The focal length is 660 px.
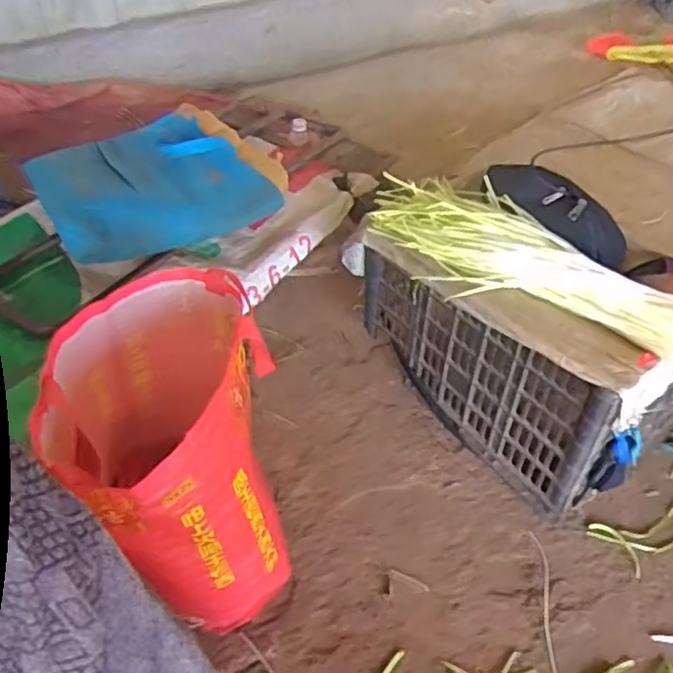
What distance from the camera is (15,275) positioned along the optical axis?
113.7 centimetres

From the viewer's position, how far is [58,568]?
243 mm

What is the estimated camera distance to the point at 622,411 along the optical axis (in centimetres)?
84.9

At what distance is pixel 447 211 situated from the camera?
104.5 centimetres

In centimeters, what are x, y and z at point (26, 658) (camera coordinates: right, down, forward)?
(-10.8, 11.2, 23.2)

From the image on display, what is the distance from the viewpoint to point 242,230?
122.2cm

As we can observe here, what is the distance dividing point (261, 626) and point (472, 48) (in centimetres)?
235.8

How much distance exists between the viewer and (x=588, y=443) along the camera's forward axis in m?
0.886

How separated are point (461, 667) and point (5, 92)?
1.921 meters

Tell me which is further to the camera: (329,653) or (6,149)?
(6,149)

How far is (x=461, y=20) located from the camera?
102.42 inches

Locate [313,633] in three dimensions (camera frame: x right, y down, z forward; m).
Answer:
(-0.030, 0.398, 0.890)

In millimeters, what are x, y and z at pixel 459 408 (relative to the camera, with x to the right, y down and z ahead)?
(209, 122, 1134)

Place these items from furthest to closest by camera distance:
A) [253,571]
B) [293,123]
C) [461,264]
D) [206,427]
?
[293,123] → [461,264] → [253,571] → [206,427]

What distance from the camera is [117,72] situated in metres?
1.975

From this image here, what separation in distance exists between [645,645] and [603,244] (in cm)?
58.6

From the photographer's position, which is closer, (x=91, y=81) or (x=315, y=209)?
(x=315, y=209)

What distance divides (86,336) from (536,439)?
0.659 m

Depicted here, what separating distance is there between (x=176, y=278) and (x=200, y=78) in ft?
4.674

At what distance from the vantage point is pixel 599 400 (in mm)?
849

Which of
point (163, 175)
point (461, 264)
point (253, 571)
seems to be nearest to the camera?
point (253, 571)

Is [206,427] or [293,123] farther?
[293,123]

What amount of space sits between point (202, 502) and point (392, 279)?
63.5 centimetres
